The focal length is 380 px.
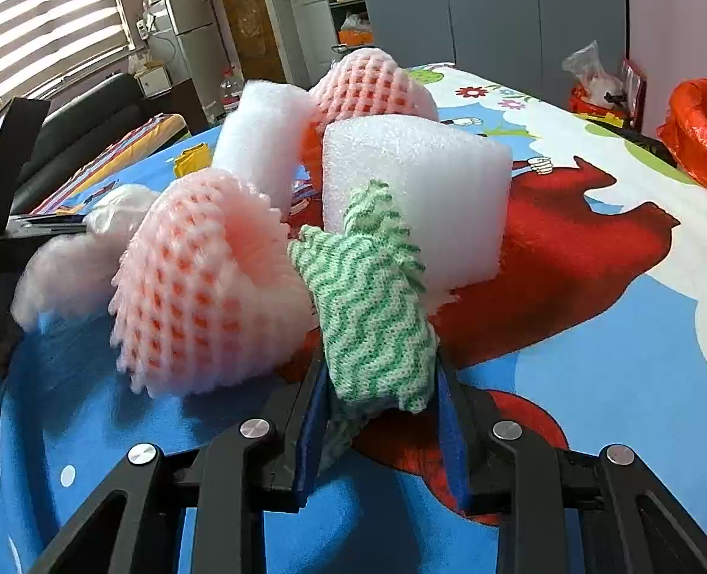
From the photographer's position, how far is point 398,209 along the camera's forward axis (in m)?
0.121

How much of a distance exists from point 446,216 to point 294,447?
8.9cm

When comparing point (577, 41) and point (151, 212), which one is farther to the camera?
point (577, 41)

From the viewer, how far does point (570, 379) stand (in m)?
0.115

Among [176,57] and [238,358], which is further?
[176,57]

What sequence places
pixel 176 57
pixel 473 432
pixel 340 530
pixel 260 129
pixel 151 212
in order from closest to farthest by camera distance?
1. pixel 473 432
2. pixel 340 530
3. pixel 151 212
4. pixel 260 129
5. pixel 176 57

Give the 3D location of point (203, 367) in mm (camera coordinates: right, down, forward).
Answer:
(-50, 27, 116)

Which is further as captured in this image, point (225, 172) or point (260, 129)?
point (260, 129)

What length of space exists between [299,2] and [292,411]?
3.515 meters

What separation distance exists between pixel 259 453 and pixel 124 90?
118.02 inches

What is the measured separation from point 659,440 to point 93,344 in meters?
0.282

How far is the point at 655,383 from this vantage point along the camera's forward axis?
0.329 feet

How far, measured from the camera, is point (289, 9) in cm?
259.3

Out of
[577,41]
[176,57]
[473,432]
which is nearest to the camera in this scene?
[473,432]

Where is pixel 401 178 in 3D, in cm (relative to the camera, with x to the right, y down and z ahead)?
(1.6, -3.5, 11.8)

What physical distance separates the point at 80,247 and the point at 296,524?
0.155m

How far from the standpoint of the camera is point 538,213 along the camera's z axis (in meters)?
0.184

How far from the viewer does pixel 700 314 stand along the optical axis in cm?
11.0

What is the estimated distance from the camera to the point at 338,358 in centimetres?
10.6

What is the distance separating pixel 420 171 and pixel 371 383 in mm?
68

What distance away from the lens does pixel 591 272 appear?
0.145 metres

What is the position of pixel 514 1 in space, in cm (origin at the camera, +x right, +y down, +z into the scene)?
(66.1, -121.0, 114.4)

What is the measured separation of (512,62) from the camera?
1.359 metres
